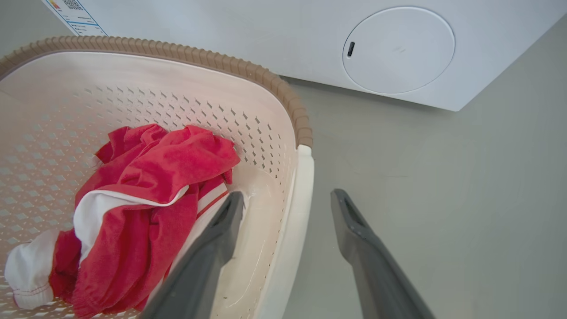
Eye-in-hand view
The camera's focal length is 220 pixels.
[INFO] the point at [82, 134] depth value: 21.5 cm
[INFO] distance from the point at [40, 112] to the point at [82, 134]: 3.7 cm
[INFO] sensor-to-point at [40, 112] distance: 18.3 cm
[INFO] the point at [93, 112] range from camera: 20.9 cm
